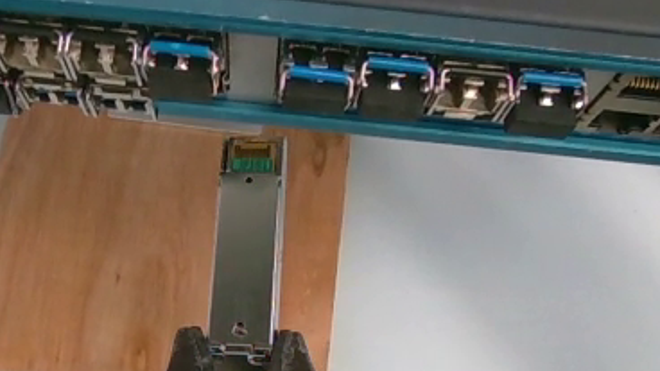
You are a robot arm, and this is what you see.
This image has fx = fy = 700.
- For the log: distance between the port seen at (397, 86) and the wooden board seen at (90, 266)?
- Approx. 31.1 centimeters.
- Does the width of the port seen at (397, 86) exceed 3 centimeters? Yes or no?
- No.
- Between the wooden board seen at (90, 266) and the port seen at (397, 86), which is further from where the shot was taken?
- The wooden board.
